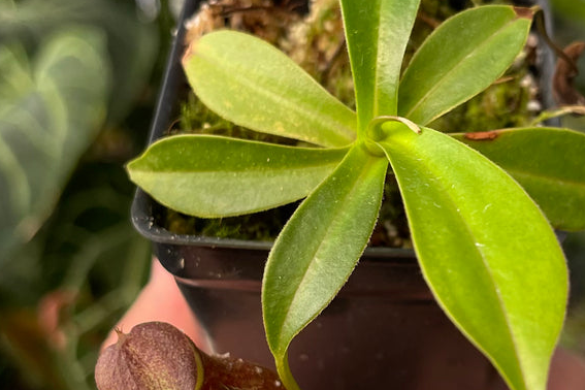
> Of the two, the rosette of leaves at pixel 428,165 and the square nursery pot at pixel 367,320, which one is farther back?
The square nursery pot
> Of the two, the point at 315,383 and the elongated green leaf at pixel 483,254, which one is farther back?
The point at 315,383
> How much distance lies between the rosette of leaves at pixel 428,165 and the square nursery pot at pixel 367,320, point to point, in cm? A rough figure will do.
~5 cm
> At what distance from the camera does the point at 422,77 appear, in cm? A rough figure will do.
~20 cm
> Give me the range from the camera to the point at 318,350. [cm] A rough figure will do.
~23 cm
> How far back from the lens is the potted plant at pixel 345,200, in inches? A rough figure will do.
~7 in
